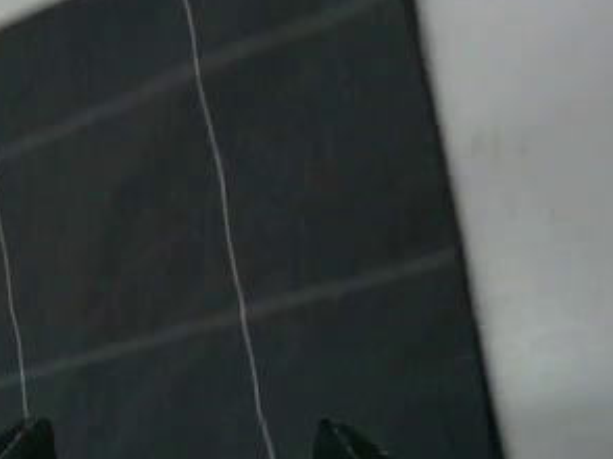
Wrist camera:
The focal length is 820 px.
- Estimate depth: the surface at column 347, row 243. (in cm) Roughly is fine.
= 27
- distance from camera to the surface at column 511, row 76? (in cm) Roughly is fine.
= 27
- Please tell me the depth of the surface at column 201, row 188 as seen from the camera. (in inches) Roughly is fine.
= 12
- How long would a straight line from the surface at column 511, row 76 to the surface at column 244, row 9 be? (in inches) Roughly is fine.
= 4
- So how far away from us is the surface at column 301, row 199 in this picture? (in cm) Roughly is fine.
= 28
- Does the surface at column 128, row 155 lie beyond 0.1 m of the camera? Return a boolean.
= True
